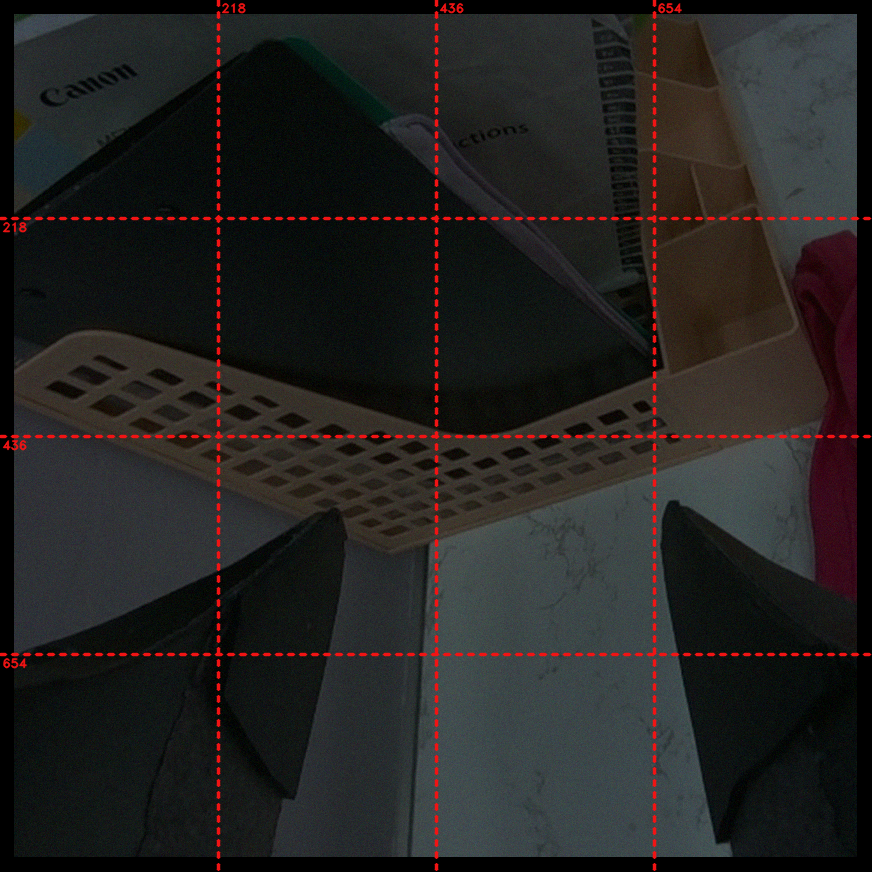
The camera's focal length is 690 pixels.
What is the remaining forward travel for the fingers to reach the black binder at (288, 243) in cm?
The axial distance from the jaws to the black binder at (288, 243) is 11.9 cm.

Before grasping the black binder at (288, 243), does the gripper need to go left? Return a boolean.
True

